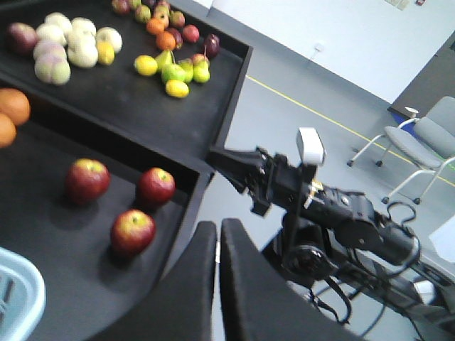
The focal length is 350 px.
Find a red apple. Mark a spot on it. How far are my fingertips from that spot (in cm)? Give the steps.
Where the fingertips would meet: at (221, 244), depth ≈ 12.0 cm
Red apple: at (87, 180), depth ≈ 62.1 cm
Ahead = object depth - fingertip depth = 62.1 - 12.0 = 50.1 cm
Right of the fingertips ≈ -23.6 cm
Down from the fingertips ≈ 1.2 cm
Straight-line distance = √(ahead² + right² + down²) = √(50.1² + (-23.6)² + 1.2²) = 55.4 cm
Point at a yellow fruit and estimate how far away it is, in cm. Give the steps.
Location: (146, 65)
Edge pixels: (134, 65), (157, 65)
Size in the image = 157 - 134 = 23 px
True size ≈ 7.4 cm
Distance = focal length × true size / size in the image = 350 × 7.4 / 23 = 112.6 cm
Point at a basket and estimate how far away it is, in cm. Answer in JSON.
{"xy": [23, 289], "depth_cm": 39.2}
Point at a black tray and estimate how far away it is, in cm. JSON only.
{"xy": [129, 103], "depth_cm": 99.7}
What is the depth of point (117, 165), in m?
0.784
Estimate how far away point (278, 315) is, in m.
0.066
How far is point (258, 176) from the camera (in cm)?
47.8
